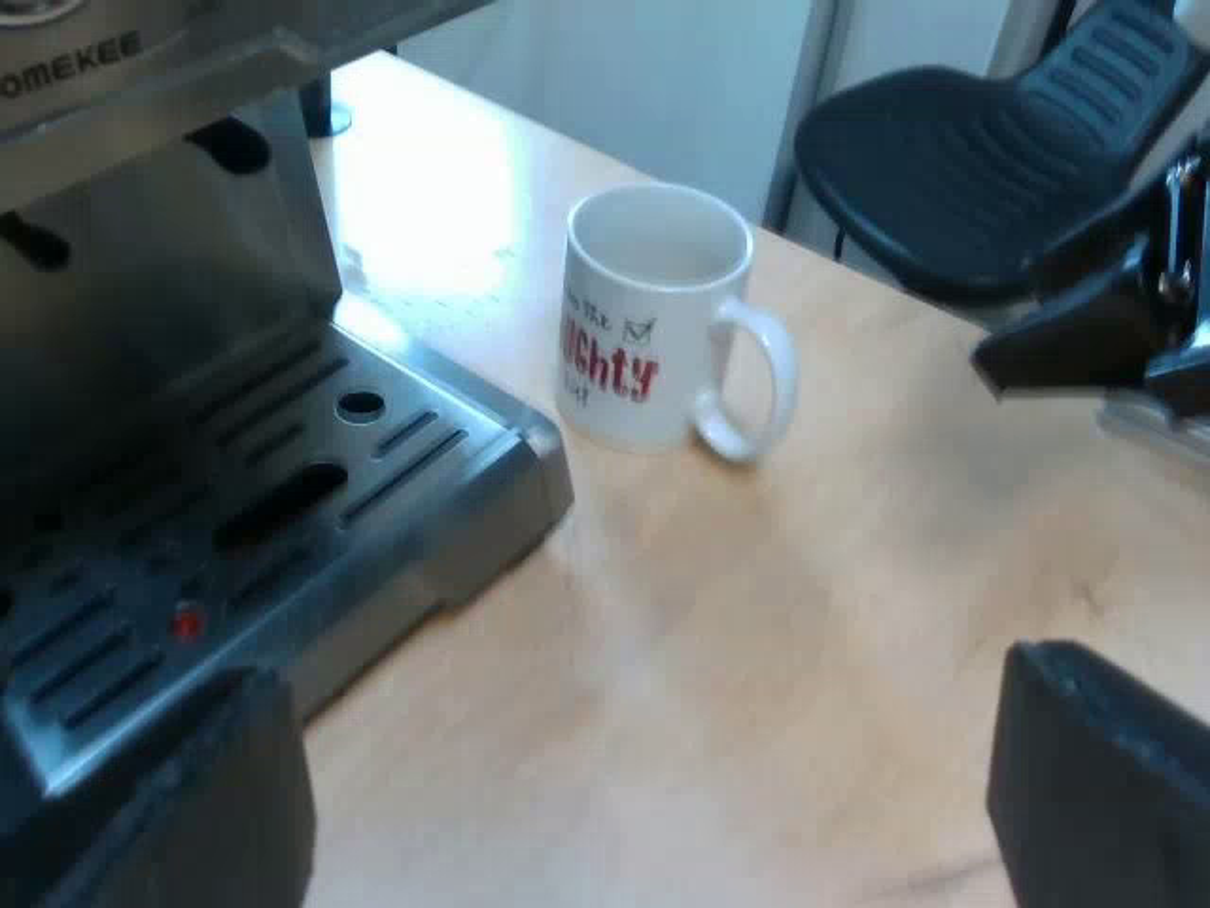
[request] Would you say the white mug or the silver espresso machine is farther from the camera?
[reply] The white mug
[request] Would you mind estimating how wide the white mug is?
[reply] 0.095m
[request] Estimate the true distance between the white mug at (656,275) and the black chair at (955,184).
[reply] 0.676m
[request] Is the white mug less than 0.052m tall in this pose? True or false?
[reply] False
